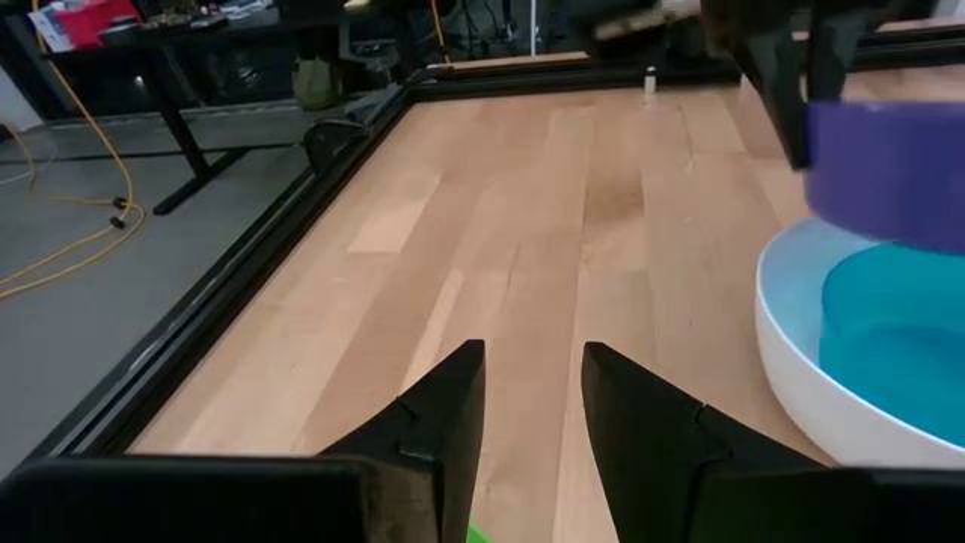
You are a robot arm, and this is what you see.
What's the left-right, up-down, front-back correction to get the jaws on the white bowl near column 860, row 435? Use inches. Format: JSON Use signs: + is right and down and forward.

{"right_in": 5.0, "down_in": 2.4, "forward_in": 2.0}

